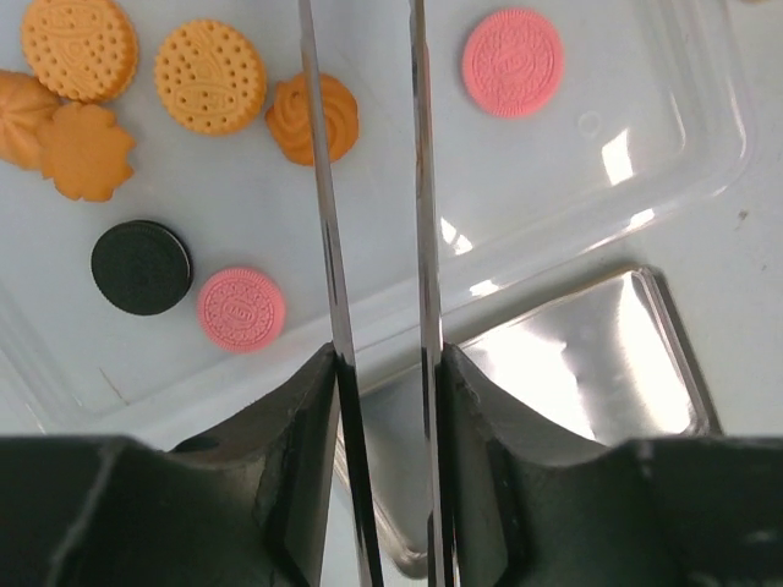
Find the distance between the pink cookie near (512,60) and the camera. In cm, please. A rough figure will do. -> About 21 centimetres.
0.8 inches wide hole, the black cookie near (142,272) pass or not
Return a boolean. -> False
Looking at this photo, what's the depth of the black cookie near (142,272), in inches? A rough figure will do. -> About 9 inches.
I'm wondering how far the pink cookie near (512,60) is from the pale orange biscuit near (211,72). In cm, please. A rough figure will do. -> About 13 centimetres.
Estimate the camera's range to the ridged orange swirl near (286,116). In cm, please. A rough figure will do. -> About 21 centimetres.
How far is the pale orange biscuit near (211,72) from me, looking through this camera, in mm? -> About 207 millimetres.
